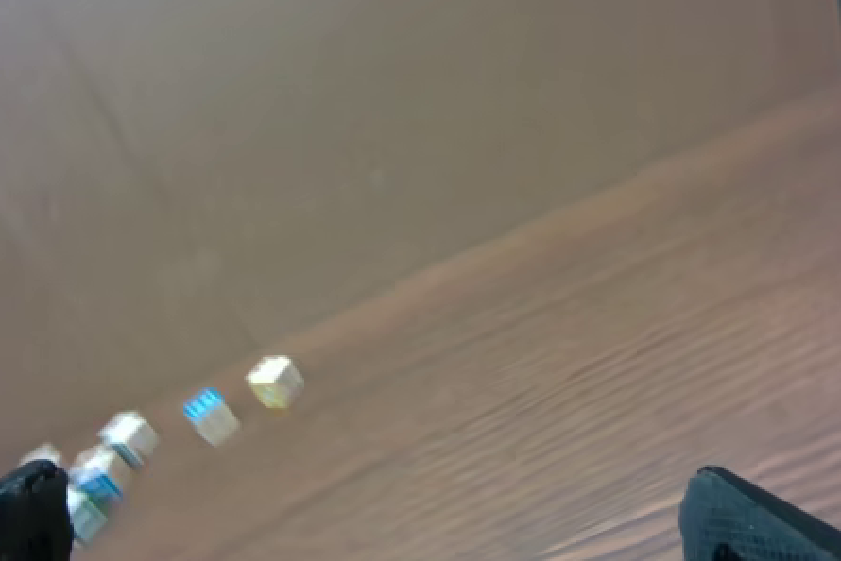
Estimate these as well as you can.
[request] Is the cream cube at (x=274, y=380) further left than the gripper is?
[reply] Yep.
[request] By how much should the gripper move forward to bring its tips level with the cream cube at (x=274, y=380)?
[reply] 35.9 cm.
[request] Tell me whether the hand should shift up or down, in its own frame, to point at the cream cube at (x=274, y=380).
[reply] Down.
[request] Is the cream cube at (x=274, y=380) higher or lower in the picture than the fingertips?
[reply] Higher.
